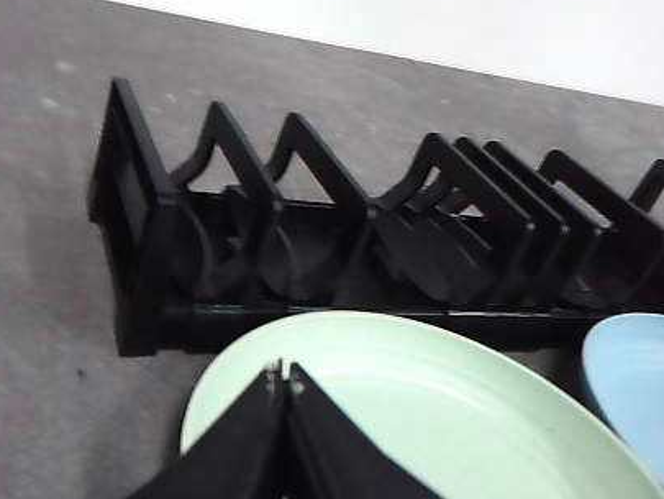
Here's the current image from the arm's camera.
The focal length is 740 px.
Quick check: how far is the rack at (402, 238) from the green plate at (451, 417)? (Unit: mm) Return JSON.
Answer: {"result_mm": 126}
Compute the depth of the spot at pixel (25, 422) in camera coordinates. (Unit: mm) Return JSON.
Answer: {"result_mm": 269}
Estimate the distance that separates the spot at pixel (97, 222) and the spot at pixel (381, 166). (Unit: mm) Return JSON.
Answer: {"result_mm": 262}
